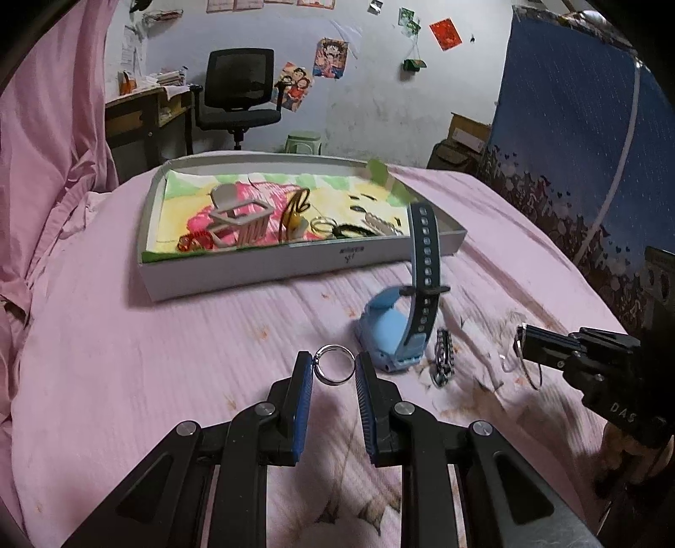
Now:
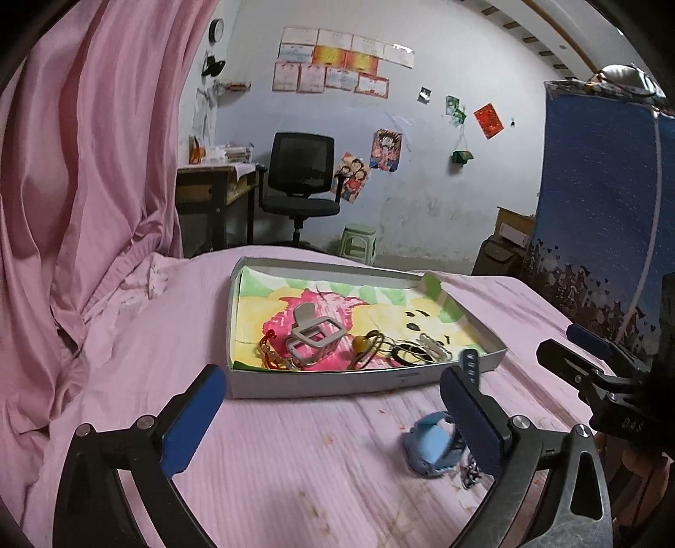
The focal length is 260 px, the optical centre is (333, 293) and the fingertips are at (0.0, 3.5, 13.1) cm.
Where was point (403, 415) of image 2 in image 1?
[352, 298]
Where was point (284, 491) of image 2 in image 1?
[209, 400]
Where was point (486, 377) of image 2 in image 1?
[445, 260]
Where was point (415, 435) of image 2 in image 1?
[367, 321]
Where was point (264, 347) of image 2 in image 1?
[184, 240]
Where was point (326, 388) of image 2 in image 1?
[254, 271]
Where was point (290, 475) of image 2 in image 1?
[214, 379]
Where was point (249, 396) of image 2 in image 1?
[167, 296]
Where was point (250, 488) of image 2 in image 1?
[170, 402]
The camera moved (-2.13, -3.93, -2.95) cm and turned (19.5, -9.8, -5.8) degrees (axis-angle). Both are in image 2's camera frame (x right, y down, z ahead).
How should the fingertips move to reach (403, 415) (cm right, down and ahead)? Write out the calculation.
Same point in image 1: (352, 298)
Lens distortion: too large to triangulate
Depth by eye ≈ 22.3 cm
Right of the camera ≈ 6.7 cm
Down from the camera ≈ 11.6 cm
From the fingertips = (right, down, depth) - fingertips = (6.7, 11.6, 22.3) - (0.0, 3.5, 13.1) = (6.7, 8.1, 9.2) cm
Between the fingers? no
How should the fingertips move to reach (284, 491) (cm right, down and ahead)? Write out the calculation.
Same point in image 1: (209, 400)
Lens distortion: too large to triangulate
Depth by eye ≈ 13.0 cm
Right of the camera ≈ -3.1 cm
Down from the camera ≈ 12.7 cm
From the fingertips = (right, down, depth) - fingertips = (-3.1, 12.7, 13.0) - (0.0, 3.5, 13.1) = (-3.1, 9.2, -0.1) cm
Between the fingers? no
